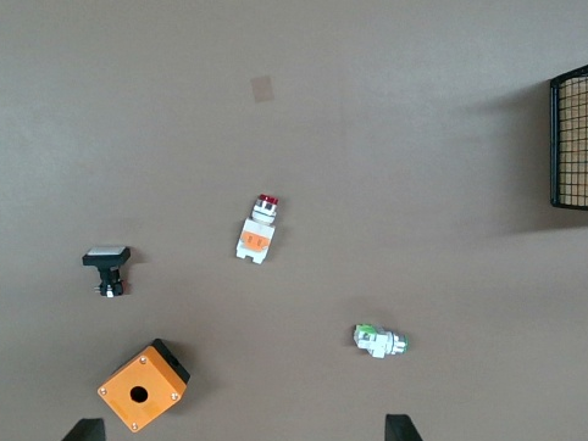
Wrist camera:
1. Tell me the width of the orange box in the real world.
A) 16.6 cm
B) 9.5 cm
B)
